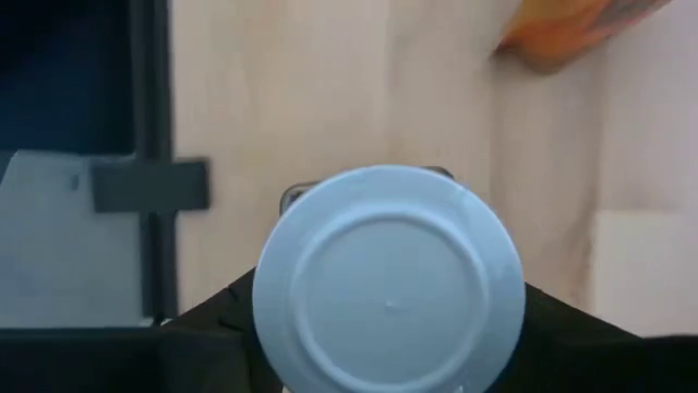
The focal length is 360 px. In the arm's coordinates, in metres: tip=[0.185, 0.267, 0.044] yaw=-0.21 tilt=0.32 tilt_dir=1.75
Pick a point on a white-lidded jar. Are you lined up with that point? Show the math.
White-lidded jar: at (388, 277)
Spot straight below the gripper: (381, 258)
Offset right in the picture: about 0.003 m
Offset up in the picture: about 0.009 m (as if seen from straight overhead; perspective puts the point's pixel below the landing spot)
Picture right, in the arm's axes = (cos(yaw), sin(yaw)) = (cos(-0.21), sin(-0.21)) = (0.978, -0.208)
Picture up, in the arm's axes = (-sin(yaw), cos(yaw)) = (0.208, 0.978)
Move = offset right * picture right + offset up * picture up = 0.003 * (0.978, -0.208) + 0.009 * (0.208, 0.978) = (0.005, 0.008) m
Target = tip + move = (0.185, 0.267) + (0.005, 0.008) = (0.190, 0.275) m
Distance to move = sqrt(0.005^2 + 0.008^2) = 0.009 m
Lined up (within 0.02 m)? 0.009 < 0.02, so yes
